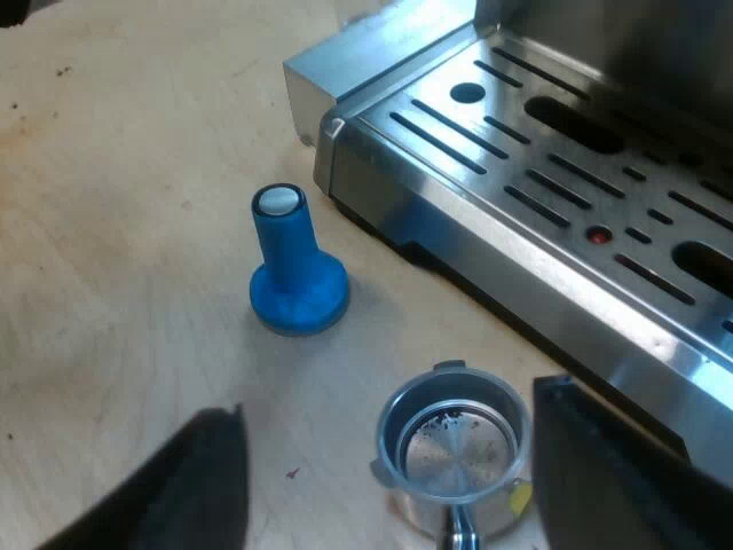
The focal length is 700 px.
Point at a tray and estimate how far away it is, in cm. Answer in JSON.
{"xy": [550, 149], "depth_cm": 34.1}
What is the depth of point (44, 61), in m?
0.533
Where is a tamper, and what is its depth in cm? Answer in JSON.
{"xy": [296, 269], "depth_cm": 33.0}
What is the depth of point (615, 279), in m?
0.288
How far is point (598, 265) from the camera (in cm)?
29.3
